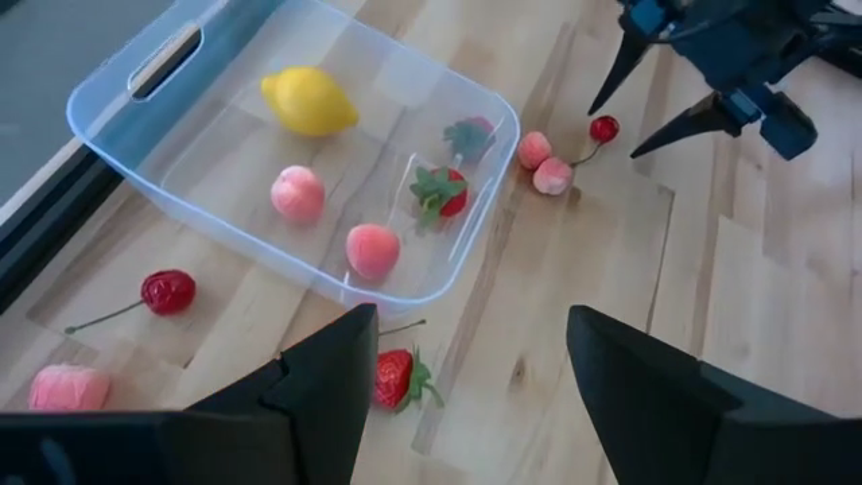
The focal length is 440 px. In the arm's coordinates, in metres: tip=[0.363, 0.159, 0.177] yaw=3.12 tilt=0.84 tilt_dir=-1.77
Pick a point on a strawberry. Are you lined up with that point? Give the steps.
Strawberry: at (395, 377)
Spot straight below the gripper: (402, 402)
Gap right in the image ~ -0.005 m
Gap up in the image ~ 0.011 m
Image right, in the arm's axes = (cos(yaw), sin(yaw)) = (cos(3.12), sin(3.12)) = (-1.000, 0.022)
Image up, in the arm's axes = (-sin(yaw), cos(yaw)) = (-0.022, -1.000)
Move = gap right * image right + gap up * image up = -0.005 * (-1.000, 0.022) + 0.011 * (-0.022, -1.000) = (0.005, -0.011) m
New position = tip + move = (0.363, 0.159) + (0.005, -0.011) = (0.368, 0.148) m
Length of the move = sqrt(0.005**2 + (-0.011)**2) = 0.012 m
Lined up (within 0.02 m)? 0.012 < 0.02, so yes
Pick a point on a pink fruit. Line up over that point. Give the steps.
Pink fruit: at (68, 388)
Spot straight below the gripper: (402, 402)
Gap right in the image ~ -0.157 m
Gap up in the image ~ 0.000 m
Image right, in the arm's axes = (cos(yaw), sin(yaw)) = (cos(3.12), sin(3.12)) = (-1.000, 0.022)
Image up, in the arm's axes = (-sin(yaw), cos(yaw)) = (-0.022, -1.000)
Move = gap right * image right + gap up * image up = -0.157 * (-1.000, 0.022) + 0.000 * (-0.022, -1.000) = (0.157, -0.003) m
New position = tip + move = (0.363, 0.159) + (0.157, -0.003) = (0.520, 0.156) m
Length of the move = sqrt(0.157**2 + (-0.003)**2) = 0.157 m
Lined up before the move (within 0.02 m)? 0.157 >= 0.02, so no
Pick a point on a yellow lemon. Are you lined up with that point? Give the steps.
Yellow lemon: at (310, 100)
Spot straight below the gripper: (402, 402)
Gap right in the image ~ -0.069 m
Gap up in the image ~ 0.174 m
Image right, in the arm's axes = (cos(yaw), sin(yaw)) = (cos(3.12), sin(3.12)) = (-1.000, 0.022)
Image up, in the arm's axes = (-sin(yaw), cos(yaw)) = (-0.022, -1.000)
Move = gap right * image right + gap up * image up = -0.069 * (-1.000, 0.022) + 0.174 * (-0.022, -1.000) = (0.065, -0.176) m
New position = tip + move = (0.363, 0.159) + (0.065, -0.176) = (0.428, -0.017) m
Length of the move = sqrt(0.065**2 + (-0.176)**2) = 0.188 m
Lined up (within 0.02 m)? 0.188 >= 0.02, so no
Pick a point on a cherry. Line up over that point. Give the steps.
Cherry: at (170, 291)
Spot straight below the gripper: (402, 402)
Gap right in the image ~ -0.127 m
Gap up in the image ~ 0.050 m
Image right, in the arm's axes = (cos(yaw), sin(yaw)) = (cos(3.12), sin(3.12)) = (-1.000, 0.022)
Image up, in the arm's axes = (-sin(yaw), cos(yaw)) = (-0.022, -1.000)
Move = gap right * image right + gap up * image up = -0.127 * (-1.000, 0.022) + 0.050 * (-0.022, -1.000) = (0.126, -0.053) m
New position = tip + move = (0.363, 0.159) + (0.126, -0.053) = (0.489, 0.106) m
Length of the move = sqrt(0.126**2 + (-0.053)**2) = 0.137 m
Lined up before the move (within 0.02 m)? 0.137 >= 0.02, so no
